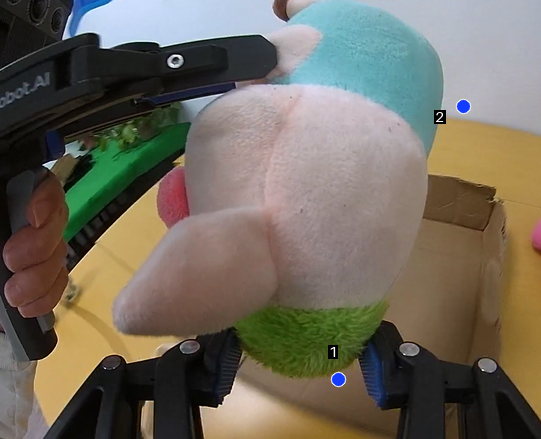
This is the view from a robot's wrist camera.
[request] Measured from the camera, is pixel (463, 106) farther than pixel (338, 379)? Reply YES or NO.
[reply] YES
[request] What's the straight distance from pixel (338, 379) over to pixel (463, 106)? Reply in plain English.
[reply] Just about 87.7 cm.
